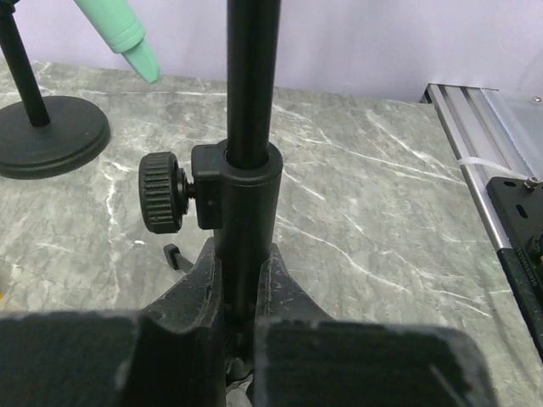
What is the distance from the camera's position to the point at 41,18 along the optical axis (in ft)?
1.51

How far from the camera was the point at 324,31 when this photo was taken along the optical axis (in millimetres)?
449

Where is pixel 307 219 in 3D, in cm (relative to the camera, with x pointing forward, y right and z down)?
(30.5, 3.0, 1.3)

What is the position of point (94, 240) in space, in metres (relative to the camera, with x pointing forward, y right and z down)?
(0.272, -0.133, 0.028)

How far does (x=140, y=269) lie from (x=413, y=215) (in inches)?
8.94

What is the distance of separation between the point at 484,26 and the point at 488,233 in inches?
10.71

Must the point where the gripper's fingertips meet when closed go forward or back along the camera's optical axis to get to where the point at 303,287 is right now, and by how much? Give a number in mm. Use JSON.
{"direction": "forward", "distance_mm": 110}

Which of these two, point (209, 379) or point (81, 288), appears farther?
point (81, 288)

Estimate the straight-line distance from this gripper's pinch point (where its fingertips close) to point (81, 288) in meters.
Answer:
0.16

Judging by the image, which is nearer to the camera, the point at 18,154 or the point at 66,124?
the point at 18,154

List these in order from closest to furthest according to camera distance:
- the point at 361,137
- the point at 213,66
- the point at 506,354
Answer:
the point at 506,354
the point at 361,137
the point at 213,66

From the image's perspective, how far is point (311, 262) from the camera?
275 millimetres

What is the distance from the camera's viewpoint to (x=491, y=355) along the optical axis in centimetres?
23.5

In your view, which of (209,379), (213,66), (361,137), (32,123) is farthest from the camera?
(213,66)

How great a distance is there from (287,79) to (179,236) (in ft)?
0.97

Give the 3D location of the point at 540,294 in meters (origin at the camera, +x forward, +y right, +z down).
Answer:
(0.262, 0.192, 0.065)

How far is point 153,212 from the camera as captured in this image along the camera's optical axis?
0.312 feet

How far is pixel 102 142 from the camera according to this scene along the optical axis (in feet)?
1.12

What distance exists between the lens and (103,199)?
0.30 metres

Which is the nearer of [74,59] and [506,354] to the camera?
[506,354]

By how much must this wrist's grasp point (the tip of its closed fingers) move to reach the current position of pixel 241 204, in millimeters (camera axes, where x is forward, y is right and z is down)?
(-56, 2, -18)

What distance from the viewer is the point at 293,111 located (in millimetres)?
420

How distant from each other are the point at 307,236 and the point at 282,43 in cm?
28.3

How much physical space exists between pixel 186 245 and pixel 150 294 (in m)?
0.05

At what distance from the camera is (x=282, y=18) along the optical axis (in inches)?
17.16

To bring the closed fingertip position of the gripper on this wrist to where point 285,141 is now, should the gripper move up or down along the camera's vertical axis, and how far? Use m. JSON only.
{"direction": "up", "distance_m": 0.082}

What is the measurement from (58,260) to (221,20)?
13.23 inches
